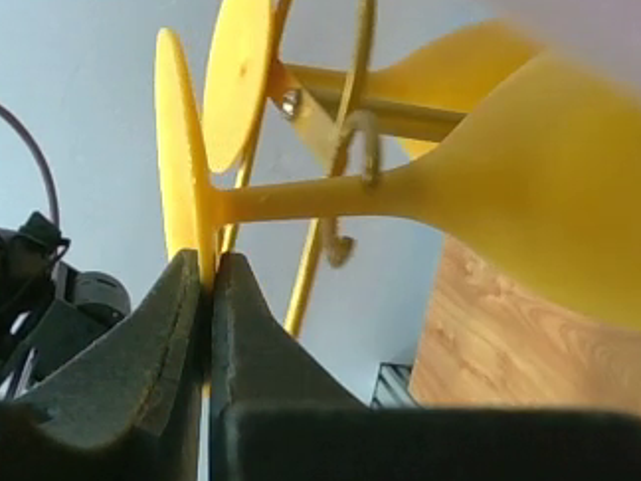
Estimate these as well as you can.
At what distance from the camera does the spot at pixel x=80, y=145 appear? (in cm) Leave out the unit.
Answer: 76.8
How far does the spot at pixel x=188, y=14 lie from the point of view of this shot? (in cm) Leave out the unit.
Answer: 76.0
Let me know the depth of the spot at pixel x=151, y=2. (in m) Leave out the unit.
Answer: 0.746
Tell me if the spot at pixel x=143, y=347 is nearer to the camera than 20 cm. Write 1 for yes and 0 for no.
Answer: 1
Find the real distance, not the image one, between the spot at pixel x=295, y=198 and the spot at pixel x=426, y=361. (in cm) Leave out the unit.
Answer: 72.6
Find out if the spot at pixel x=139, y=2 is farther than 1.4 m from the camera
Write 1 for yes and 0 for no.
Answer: 0
